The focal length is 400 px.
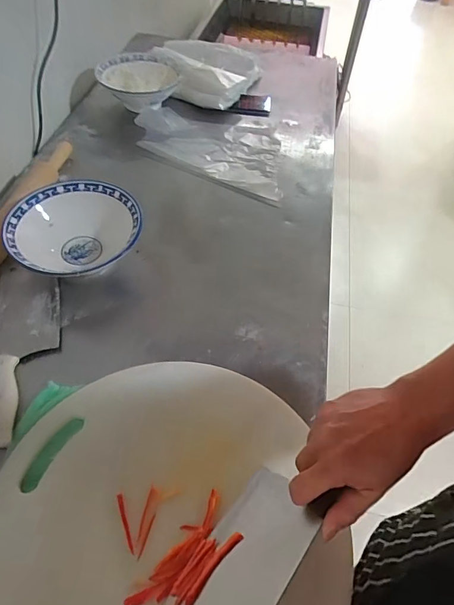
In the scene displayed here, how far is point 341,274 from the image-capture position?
1.853m

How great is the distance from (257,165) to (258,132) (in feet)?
0.418

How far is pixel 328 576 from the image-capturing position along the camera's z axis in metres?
0.386

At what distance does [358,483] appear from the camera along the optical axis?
33.6 centimetres

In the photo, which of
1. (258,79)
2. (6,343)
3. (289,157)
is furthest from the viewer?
(258,79)

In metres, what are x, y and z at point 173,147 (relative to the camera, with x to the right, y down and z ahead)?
(-0.110, -0.320, 0.835)

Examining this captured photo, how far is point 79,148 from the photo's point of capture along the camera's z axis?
0.818 metres

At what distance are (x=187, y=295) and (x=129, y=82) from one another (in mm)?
528

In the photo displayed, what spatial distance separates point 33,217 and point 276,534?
1.768 feet

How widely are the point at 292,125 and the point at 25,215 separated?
2.054ft

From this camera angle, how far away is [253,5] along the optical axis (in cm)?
189.0

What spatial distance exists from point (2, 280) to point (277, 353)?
0.427m

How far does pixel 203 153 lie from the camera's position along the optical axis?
838 mm

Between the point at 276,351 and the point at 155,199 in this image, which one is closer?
the point at 276,351

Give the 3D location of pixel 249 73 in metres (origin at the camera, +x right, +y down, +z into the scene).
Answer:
(0.058, -0.585, 1.032)

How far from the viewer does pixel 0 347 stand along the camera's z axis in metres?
0.533

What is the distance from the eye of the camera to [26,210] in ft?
2.002

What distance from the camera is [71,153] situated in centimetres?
80.3

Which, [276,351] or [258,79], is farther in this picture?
[258,79]

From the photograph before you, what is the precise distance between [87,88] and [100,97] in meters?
0.033

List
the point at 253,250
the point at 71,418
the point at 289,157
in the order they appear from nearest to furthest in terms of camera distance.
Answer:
the point at 71,418, the point at 253,250, the point at 289,157

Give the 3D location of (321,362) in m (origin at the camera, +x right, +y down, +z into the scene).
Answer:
(0.132, 0.084, 0.565)

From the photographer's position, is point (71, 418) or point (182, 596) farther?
point (71, 418)
